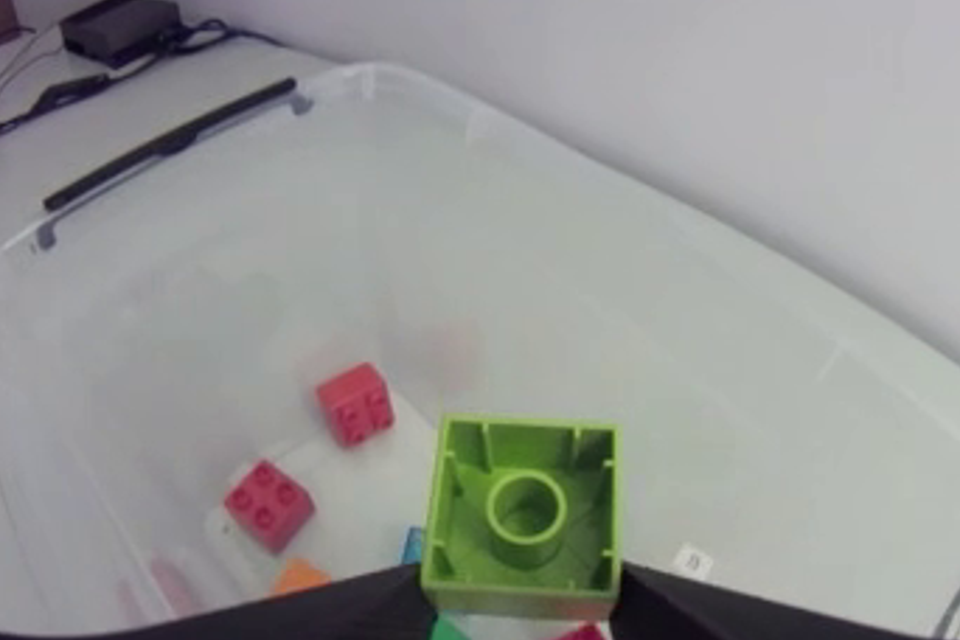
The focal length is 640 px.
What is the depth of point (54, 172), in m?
0.481
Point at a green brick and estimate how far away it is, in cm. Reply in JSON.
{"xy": [551, 506], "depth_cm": 10.5}
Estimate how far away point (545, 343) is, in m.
0.238
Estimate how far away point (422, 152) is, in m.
0.231
